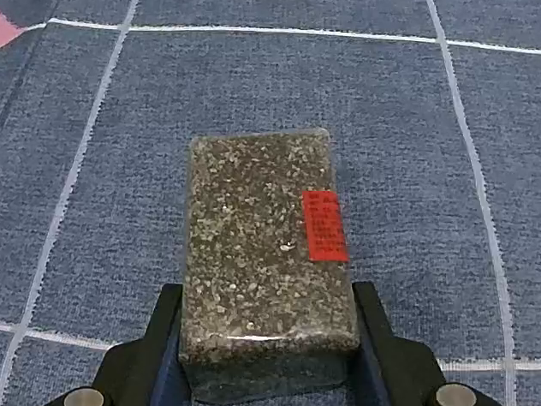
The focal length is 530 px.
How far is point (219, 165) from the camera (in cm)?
12.6
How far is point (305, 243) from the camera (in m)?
0.112
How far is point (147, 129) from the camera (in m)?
0.168
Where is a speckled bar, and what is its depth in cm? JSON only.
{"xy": [270, 320], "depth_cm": 10.1}
